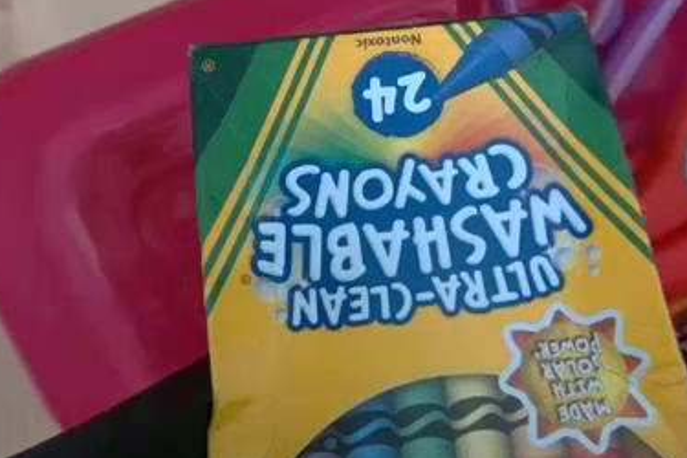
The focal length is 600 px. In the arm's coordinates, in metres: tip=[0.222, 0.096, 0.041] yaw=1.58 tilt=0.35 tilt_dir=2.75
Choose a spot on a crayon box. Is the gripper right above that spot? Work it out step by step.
Crayon box: pixel (438, 292)
Where the gripper would land: (444, 358)
Offset right in the image ~ -0.006 m
Offset up in the image ~ 0.014 m
Image right, in the arm's axes = (cos(yaw), sin(yaw)) = (cos(1.58), sin(1.58)) = (-0.009, 1.000)
Image up, in the arm's axes = (-sin(yaw), cos(yaw)) = (-1.000, -0.009)
Move = offset right * image right + offset up * image up = -0.006 * (-0.009, 1.000) + 0.014 * (-1.000, -0.009) = (-0.014, -0.006) m
Target = tip + move = (0.222, 0.096) + (-0.014, -0.006) = (0.208, 0.090) m
Distance to move = sqrt((-0.014)**2 + (-0.006)**2) = 0.015 m
Lined up (within 0.02 m)? 0.015 < 0.02, so yes
